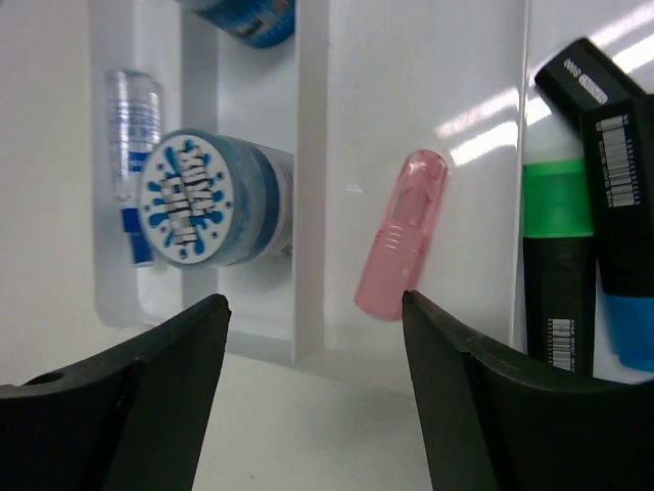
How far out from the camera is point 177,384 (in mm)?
99

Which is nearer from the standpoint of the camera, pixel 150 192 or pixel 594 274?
pixel 594 274

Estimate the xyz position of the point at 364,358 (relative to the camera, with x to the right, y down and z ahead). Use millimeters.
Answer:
(19, 61, 223)

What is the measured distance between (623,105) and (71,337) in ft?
1.333

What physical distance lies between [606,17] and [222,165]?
0.171 metres

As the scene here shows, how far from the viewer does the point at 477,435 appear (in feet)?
0.244

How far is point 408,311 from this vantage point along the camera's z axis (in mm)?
138

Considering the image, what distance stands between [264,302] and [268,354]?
32 mm

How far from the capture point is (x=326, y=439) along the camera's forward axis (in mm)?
239

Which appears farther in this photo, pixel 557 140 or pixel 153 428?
pixel 557 140

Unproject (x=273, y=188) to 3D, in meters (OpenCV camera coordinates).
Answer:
(-0.026, -0.028, 0.188)

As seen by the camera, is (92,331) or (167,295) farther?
(92,331)

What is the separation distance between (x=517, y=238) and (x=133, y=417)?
0.162 metres

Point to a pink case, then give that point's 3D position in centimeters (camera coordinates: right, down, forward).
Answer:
(401,249), at (3.5, 0.0, 19.8)

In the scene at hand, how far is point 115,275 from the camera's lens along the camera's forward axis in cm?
28.6

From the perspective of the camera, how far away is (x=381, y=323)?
216mm

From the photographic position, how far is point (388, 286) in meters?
0.202

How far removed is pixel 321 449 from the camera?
24.1 centimetres
